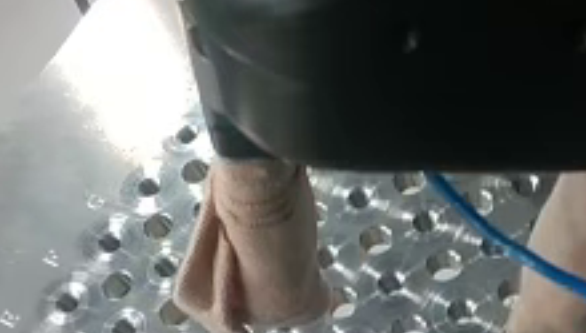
In this photo, of the surface at column 443, row 233 and the surface at column 198, row 158, the more distant one is the surface at column 198, row 158.
Out of the surface at column 43, row 137 and the surface at column 491, row 198, closest to the camera is the surface at column 491, row 198.
From where the picture was taken, the surface at column 139, row 289 is about 0.226 metres away.
Looking through the camera, the surface at column 78, row 227 is about 0.243 metres away.
In camera coordinates, the surface at column 169, row 203 has a depth of 0.240 metres.
